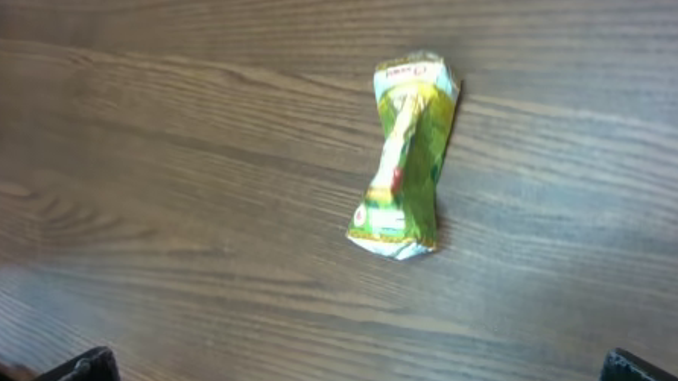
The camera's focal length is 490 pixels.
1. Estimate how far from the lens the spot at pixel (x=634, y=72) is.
~12.3 inches.
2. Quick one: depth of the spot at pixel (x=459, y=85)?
~13.9 inches.
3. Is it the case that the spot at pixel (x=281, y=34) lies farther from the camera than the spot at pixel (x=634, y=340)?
Yes.
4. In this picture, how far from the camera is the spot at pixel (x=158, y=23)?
~19.3 inches.
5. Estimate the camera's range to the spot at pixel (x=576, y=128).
~12.8 inches.
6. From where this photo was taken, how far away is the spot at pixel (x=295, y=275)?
~15.9 inches.
